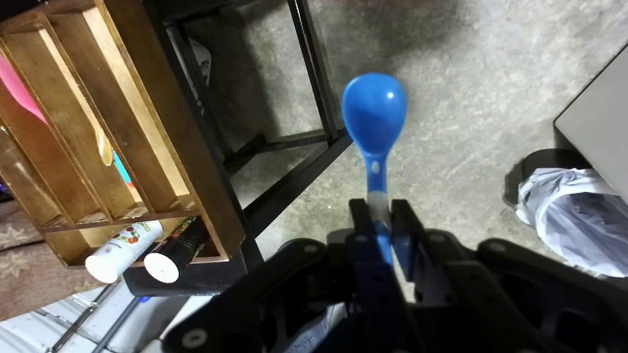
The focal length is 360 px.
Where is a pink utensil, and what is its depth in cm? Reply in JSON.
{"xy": [20, 90], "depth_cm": 41.6}
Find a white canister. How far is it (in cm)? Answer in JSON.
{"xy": [125, 249], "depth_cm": 45.0}
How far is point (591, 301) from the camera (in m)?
0.095
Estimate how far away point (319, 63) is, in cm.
81.4
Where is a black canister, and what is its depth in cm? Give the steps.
Position in the image: (179, 249)
Endpoints: (167, 237), (190, 262)
Apparent size = sqrt((190 - 167)**2 + (262 - 237)**2) = 34 px
Physical size ~ 3.8 cm
Depth = focal length * physical size / apparent size = 360 * 3.8 / 34 = 40.2 cm
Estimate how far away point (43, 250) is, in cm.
102.8
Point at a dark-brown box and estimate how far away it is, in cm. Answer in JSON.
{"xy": [169, 112], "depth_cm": 38.3}
